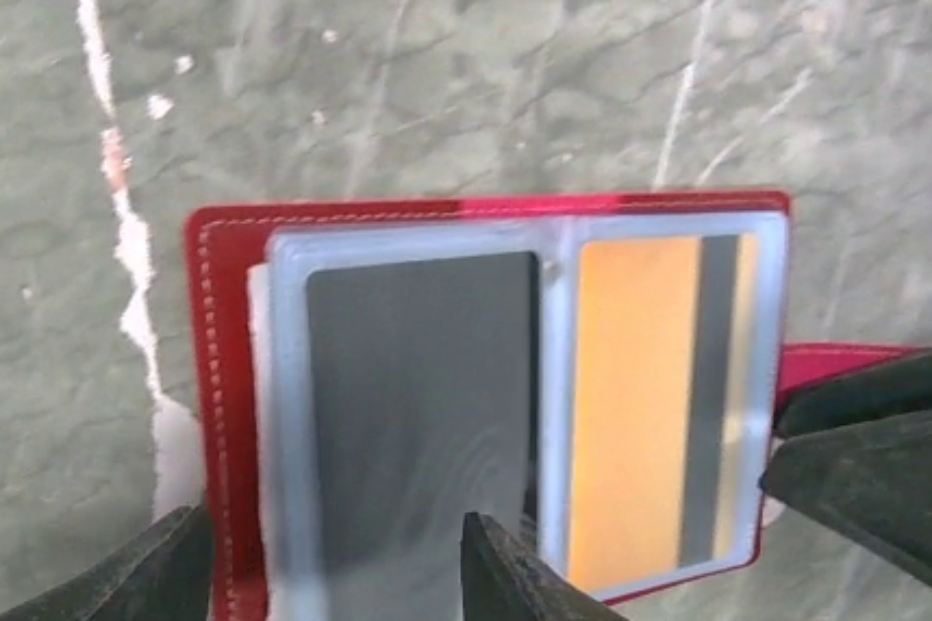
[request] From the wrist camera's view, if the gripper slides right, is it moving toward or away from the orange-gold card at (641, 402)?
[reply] toward
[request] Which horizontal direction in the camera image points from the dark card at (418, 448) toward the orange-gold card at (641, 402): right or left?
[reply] right
